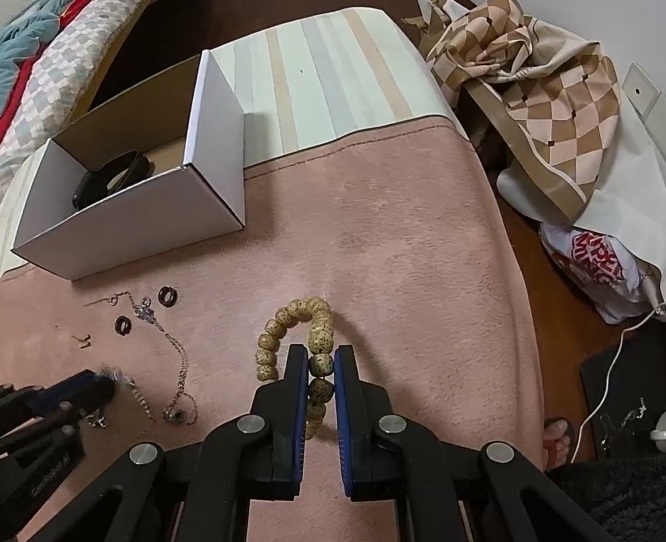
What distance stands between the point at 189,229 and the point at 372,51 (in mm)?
217

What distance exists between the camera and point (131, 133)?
0.839 feet

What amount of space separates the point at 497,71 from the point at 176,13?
194.4 centimetres

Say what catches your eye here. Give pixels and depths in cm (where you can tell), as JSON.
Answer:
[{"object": "wooden bead bracelet", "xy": [292, 320]}, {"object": "striped mat", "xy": [323, 68], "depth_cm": 27.1}]

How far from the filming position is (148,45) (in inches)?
54.20

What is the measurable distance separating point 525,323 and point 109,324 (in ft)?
0.96

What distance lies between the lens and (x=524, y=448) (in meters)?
0.15

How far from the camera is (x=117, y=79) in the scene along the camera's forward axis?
4.222 ft

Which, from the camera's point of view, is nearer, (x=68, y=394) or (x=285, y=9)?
(x=68, y=394)

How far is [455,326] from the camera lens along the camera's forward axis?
0.18 meters

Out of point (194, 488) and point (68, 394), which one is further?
point (68, 394)

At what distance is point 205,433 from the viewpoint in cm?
17.9

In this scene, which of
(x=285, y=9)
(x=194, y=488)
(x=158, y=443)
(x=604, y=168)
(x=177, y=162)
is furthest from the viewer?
(x=285, y=9)

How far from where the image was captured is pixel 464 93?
1.842 feet

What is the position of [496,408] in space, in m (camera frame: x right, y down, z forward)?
(0.084, 0.070, 0.155)

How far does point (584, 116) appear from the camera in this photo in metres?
0.45

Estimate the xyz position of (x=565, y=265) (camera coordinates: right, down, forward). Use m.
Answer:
(0.409, -0.009, 0.515)

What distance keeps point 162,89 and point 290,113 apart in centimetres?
10.8
